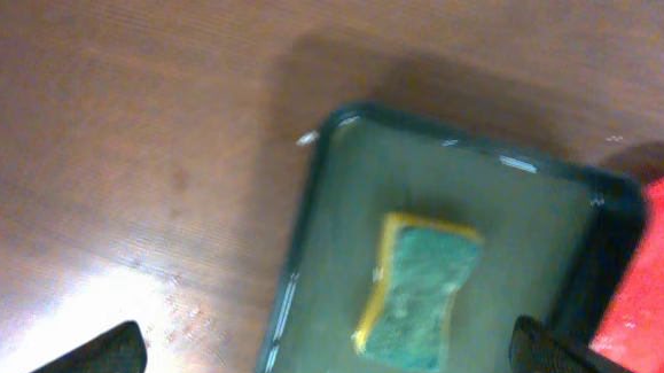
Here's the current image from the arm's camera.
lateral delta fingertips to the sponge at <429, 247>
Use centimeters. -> 6.0 cm to the right
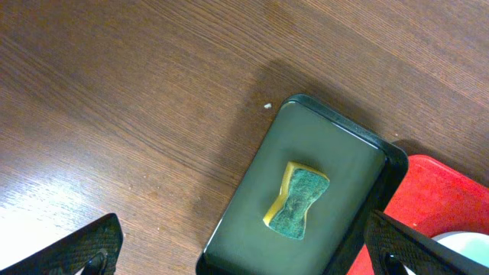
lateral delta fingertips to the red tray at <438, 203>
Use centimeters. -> 29.2 cm to the right
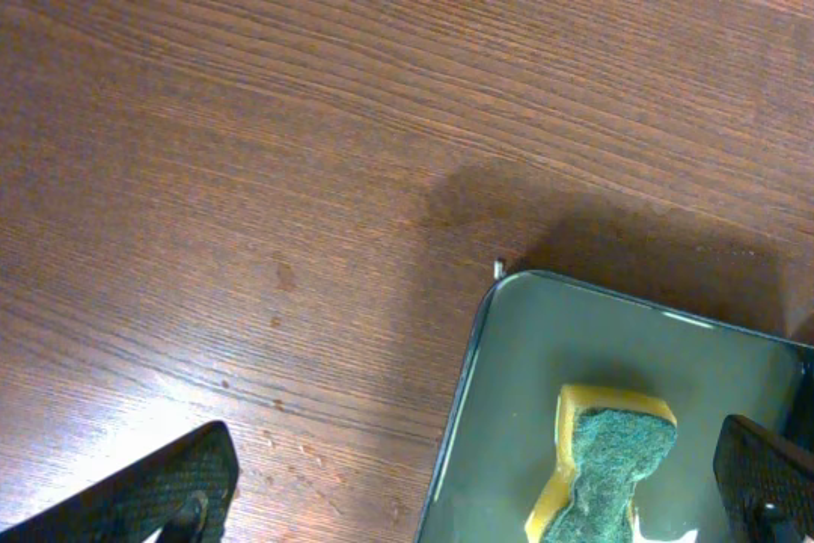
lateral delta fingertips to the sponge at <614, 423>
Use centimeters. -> 6.7 cm to the right
